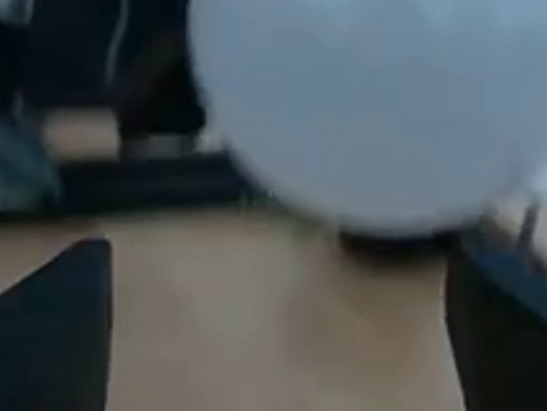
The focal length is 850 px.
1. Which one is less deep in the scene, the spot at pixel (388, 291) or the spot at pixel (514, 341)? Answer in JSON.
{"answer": "spot at pixel (514, 341)"}
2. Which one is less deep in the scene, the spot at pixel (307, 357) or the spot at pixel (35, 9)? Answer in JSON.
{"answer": "spot at pixel (35, 9)"}
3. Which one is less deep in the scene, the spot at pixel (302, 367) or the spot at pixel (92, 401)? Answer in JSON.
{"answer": "spot at pixel (92, 401)"}
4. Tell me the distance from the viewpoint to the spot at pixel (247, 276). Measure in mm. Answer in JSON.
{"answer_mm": 606}
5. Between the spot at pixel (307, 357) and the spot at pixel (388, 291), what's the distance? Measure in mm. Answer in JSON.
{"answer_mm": 99}
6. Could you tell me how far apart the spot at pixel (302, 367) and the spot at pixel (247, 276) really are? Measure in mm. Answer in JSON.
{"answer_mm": 97}
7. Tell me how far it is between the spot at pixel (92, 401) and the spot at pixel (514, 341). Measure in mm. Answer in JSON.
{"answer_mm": 45}
